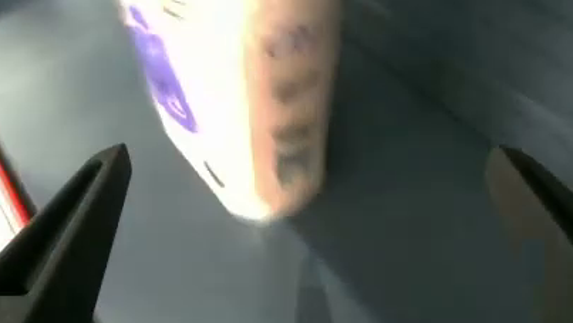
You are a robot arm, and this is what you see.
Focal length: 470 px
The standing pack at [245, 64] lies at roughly 0.211 m from the camera.
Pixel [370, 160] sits 0.349 m from the camera.
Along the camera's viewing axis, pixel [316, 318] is 0.288 m out.
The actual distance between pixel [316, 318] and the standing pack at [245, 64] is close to 0.163 m.
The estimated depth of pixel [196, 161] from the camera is 0.324 m.
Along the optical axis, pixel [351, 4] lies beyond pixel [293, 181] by 0.105 m.
